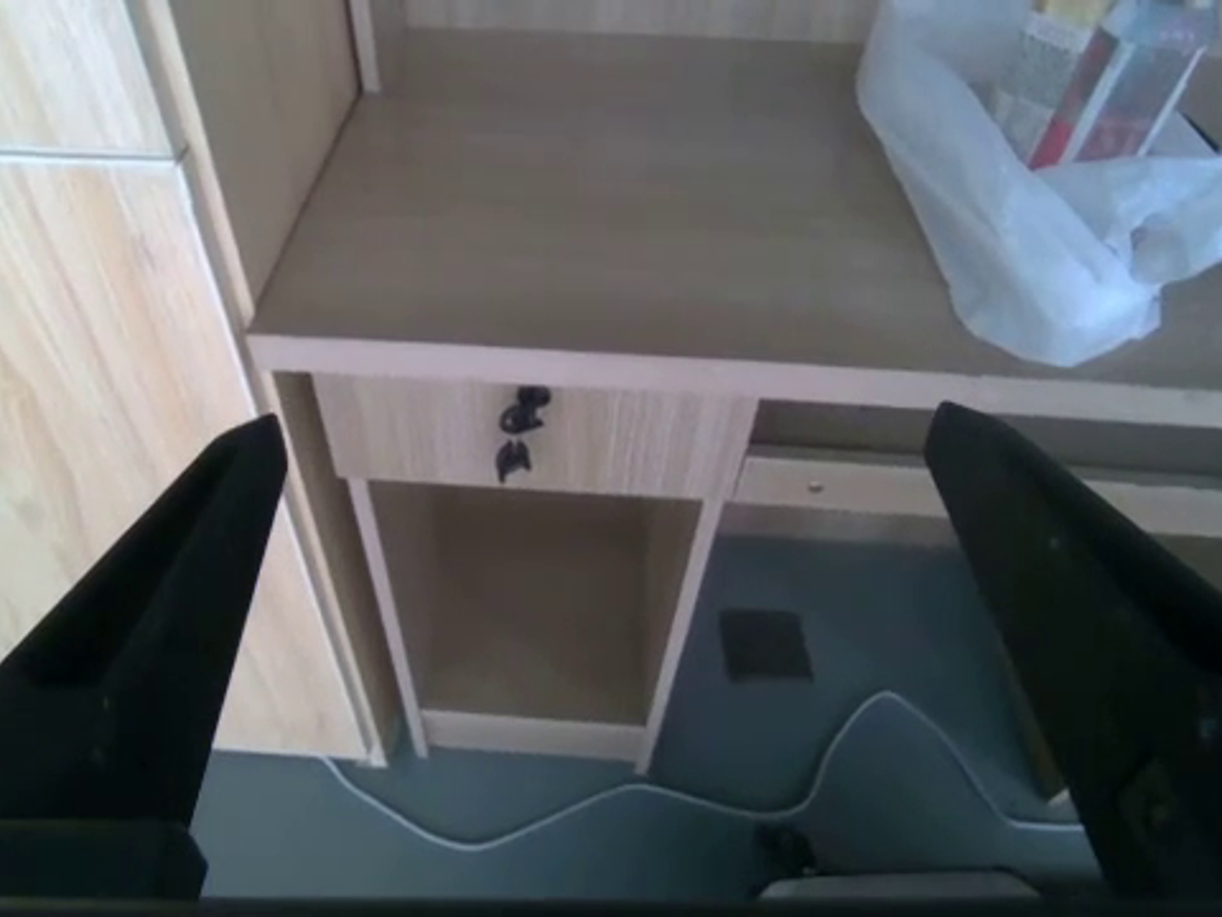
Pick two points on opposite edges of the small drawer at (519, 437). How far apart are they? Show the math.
Actual span ~ 28.8 cm
Endpoints: (327, 427), (744, 449)
Span in pixels = sqrt((744 - 327)**2 + (449 - 427)**2) = 418 px
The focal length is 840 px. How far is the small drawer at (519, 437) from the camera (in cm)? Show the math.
Distance from the camera = focal length * actual span / span in pixels = 840 * 28.8 / 418 = 57.9 cm
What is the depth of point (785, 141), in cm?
66.8
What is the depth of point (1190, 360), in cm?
50.8
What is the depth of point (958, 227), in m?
0.53
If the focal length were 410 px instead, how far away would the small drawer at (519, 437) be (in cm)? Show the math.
Distance from the camera = focal length * actual span / span in pixels = 410 * 28.8 / 418 = 28.2 cm
